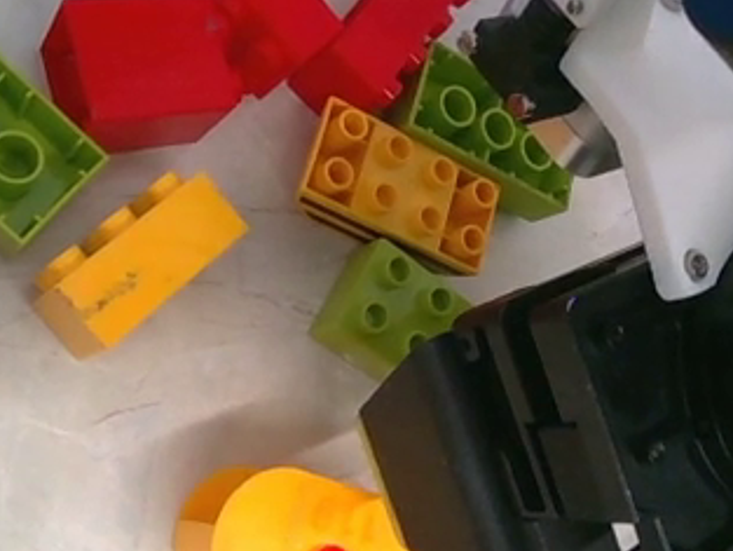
Question: the camera and the spot at (x=699, y=179) less than 23 centimetres apart?
Answer: yes

Question: Is the spot at (x=640, y=336) less than 10 centimetres from the camera?
Answer: no

Question: Find the depth of the spot at (x=38, y=470). Don't use digits.
Answer: twenty-three centimetres

Question: Is the spot at (x=539, y=397) more in the foreground than the spot at (x=73, y=449)?
Answer: yes

